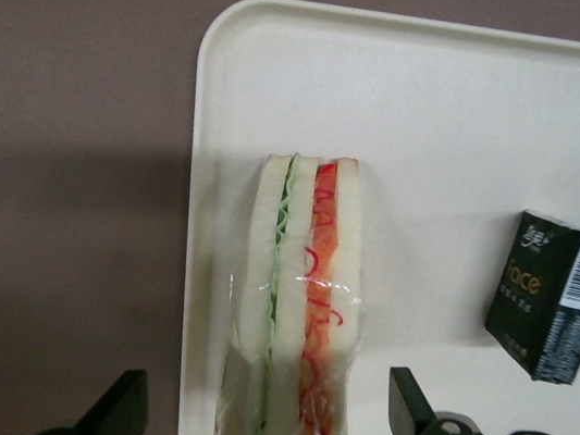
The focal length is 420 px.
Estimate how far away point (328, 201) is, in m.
0.18
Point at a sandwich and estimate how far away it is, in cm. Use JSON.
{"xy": [301, 313], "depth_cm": 15.7}
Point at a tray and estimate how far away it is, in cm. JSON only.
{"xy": [445, 106], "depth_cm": 22.6}
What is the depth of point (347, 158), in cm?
22.7
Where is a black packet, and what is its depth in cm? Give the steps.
Position in the image: (556, 296)
Opposite edges: (525, 370), (575, 229)
Size in pixels = sqrt((575 - 525)^2 + (370 - 229)^2) = 150 px
Real size ≈ 7.1 cm
Depth = focal length * real size / size in pixels = 420 * 7.1 / 150 = 19.9 cm
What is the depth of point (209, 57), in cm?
20.9
